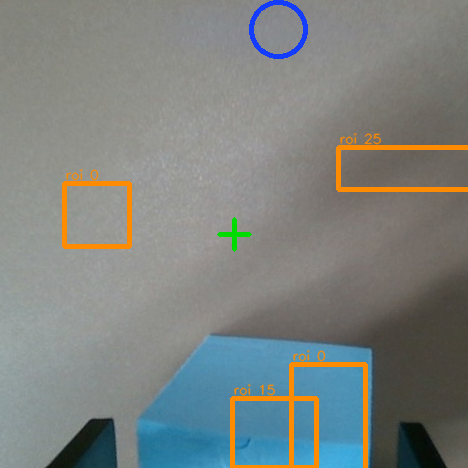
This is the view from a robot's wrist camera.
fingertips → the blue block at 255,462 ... 0.044 metres
